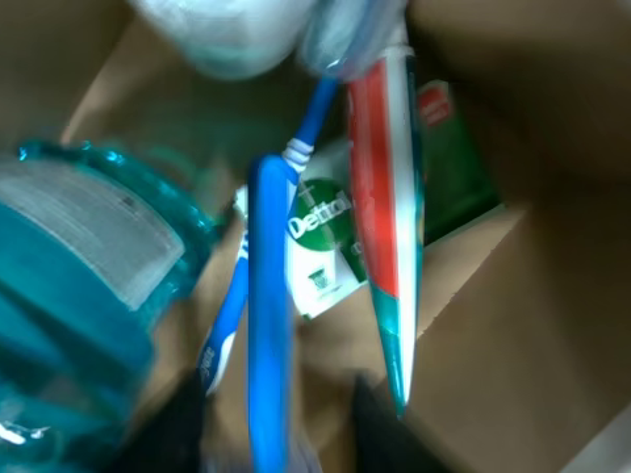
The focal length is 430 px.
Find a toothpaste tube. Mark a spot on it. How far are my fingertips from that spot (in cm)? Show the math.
Where the fingertips would meet: pixel (276, 388), depth ≈ 9.5 cm
Toothpaste tube: pixel (387, 166), depth ≈ 12.9 cm
Ahead = object depth - fingertip depth = 12.9 - 9.5 = 3.4 cm
Right of the fingertips ≈ 3.3 cm
Down from the fingertips ≈ -5.5 cm
Distance = √(ahead² + right² + down²) = √(3.4² + 3.3² + (-5.5)²) = 7.3 cm
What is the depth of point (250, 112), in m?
0.175
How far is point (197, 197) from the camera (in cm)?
18.2
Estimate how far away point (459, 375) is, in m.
0.162
